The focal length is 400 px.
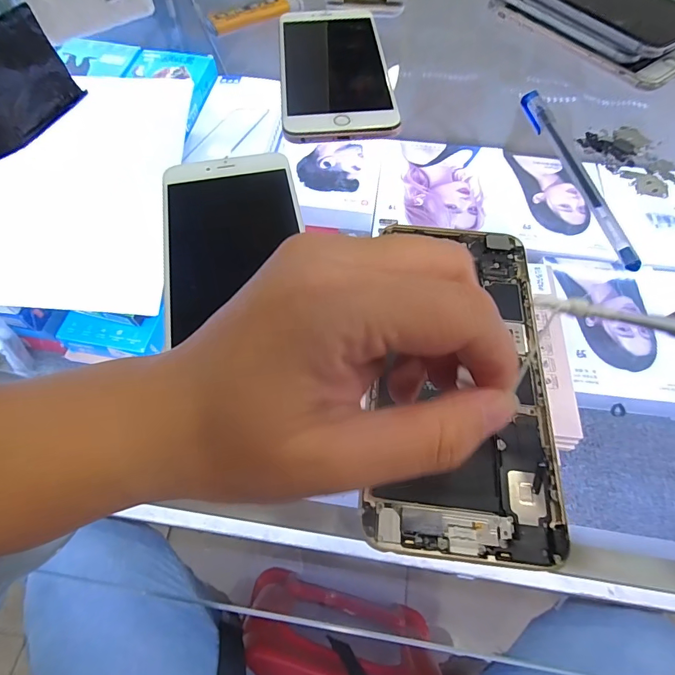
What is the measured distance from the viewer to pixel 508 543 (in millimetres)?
150

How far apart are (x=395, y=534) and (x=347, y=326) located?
9.7 centimetres

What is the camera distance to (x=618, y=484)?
42.3 centimetres

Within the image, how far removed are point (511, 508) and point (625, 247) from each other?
155 millimetres

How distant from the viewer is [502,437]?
0.167 metres

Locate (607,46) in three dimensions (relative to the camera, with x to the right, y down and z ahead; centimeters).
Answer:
(19.5, -21.0, 29.0)

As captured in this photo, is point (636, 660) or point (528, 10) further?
point (636, 660)

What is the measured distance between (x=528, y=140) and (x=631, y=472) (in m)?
0.492

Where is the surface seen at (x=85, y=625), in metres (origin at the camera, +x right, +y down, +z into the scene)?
(-0.250, 0.285, 0.391)

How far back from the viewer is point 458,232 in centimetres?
21.7

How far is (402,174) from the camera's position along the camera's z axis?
1.855 ft

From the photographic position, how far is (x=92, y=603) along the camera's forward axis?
0.400m

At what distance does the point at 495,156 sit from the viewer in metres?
0.573

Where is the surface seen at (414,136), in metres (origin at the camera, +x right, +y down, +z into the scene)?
(0.124, -0.326, 0.644)

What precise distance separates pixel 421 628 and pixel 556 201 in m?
0.862

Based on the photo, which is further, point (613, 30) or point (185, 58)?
point (185, 58)

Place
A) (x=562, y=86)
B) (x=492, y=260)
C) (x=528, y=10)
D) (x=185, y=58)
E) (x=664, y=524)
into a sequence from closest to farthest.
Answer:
(x=492, y=260) < (x=528, y=10) < (x=664, y=524) < (x=185, y=58) < (x=562, y=86)

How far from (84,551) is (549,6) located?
671 mm

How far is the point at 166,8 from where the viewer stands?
549 mm

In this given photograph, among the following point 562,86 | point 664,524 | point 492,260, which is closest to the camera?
point 492,260

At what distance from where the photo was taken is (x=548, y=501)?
15.7 centimetres

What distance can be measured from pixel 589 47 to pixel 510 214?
23.8 cm

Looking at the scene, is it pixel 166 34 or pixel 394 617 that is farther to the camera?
pixel 394 617
